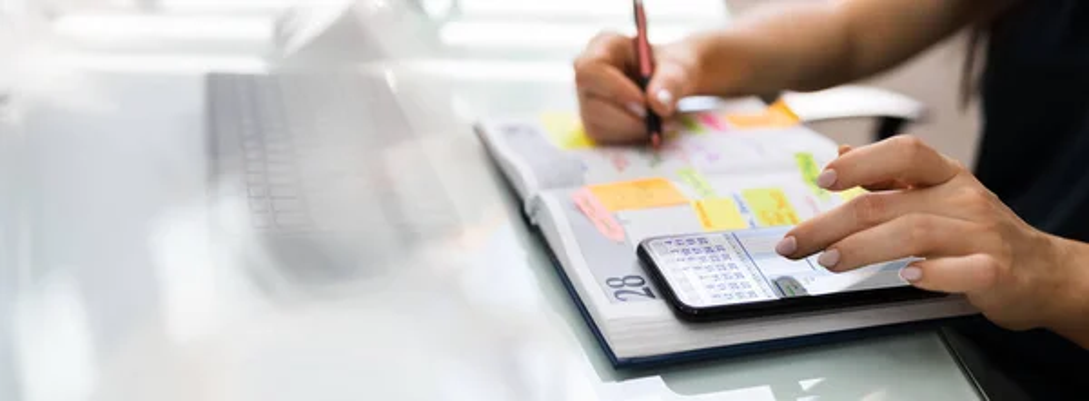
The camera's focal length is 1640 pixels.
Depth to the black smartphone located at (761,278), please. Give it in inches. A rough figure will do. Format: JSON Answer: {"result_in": 30}
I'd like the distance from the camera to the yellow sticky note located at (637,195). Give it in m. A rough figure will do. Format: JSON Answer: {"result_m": 0.86}
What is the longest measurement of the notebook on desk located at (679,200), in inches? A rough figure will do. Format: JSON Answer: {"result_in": 11}
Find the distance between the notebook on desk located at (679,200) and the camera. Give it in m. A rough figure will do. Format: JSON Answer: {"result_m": 0.85}
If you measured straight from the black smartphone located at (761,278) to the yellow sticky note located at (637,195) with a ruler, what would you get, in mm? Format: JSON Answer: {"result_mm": 108}
